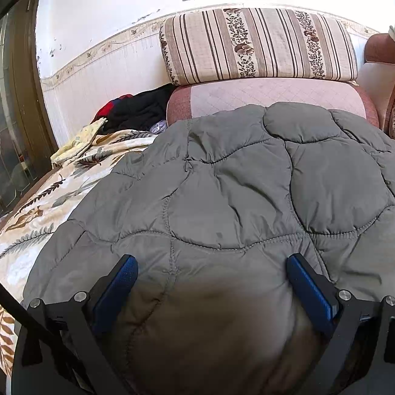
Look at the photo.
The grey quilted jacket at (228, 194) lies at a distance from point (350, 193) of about eighty-two millimetres.
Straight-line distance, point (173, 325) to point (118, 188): one hundred fifty-eight millimetres.
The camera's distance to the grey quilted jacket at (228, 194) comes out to one hundred twenty-one millimetres.
